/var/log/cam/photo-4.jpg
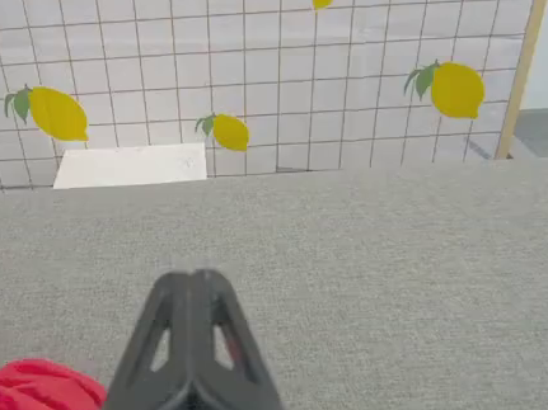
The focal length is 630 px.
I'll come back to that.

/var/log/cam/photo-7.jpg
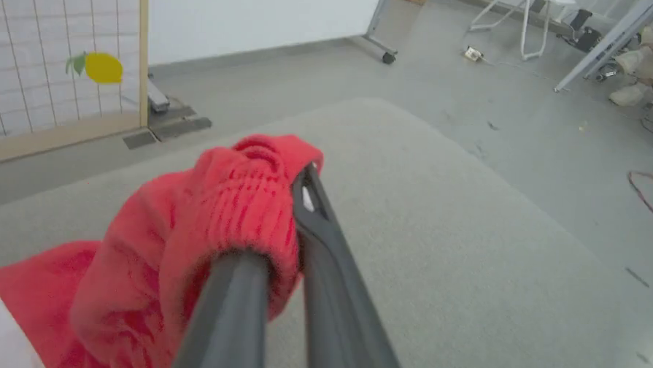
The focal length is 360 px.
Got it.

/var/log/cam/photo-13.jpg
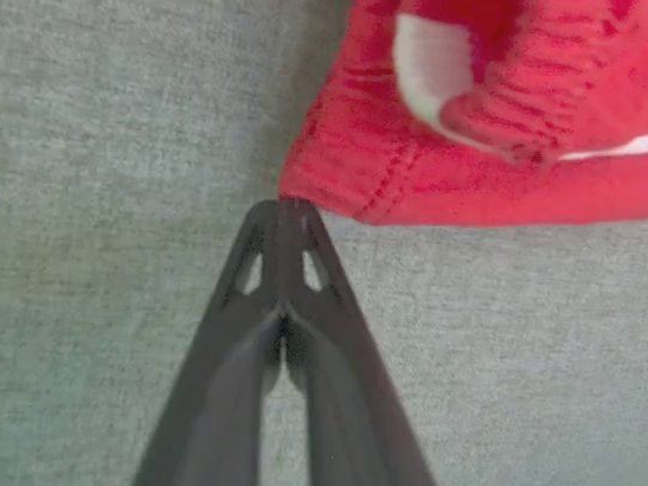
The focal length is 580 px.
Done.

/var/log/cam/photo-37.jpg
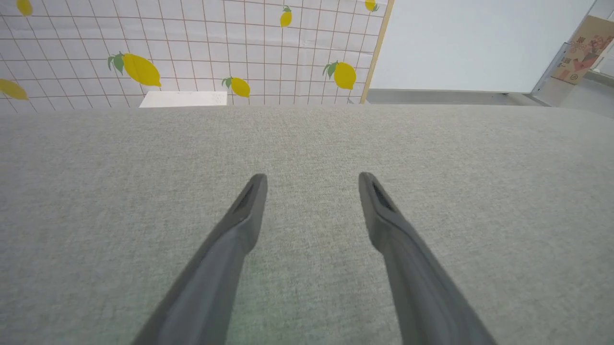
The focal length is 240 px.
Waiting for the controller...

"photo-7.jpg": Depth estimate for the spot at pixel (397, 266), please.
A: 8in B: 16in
B
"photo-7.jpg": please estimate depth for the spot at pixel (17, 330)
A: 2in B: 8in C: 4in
B
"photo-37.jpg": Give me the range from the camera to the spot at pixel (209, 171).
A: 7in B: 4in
A
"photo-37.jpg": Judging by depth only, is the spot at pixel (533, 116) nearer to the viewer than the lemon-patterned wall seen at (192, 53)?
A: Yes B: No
A
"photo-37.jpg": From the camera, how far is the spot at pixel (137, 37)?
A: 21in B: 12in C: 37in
A
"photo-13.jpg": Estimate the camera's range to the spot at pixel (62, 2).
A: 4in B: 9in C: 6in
A
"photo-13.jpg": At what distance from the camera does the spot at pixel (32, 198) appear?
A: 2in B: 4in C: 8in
B
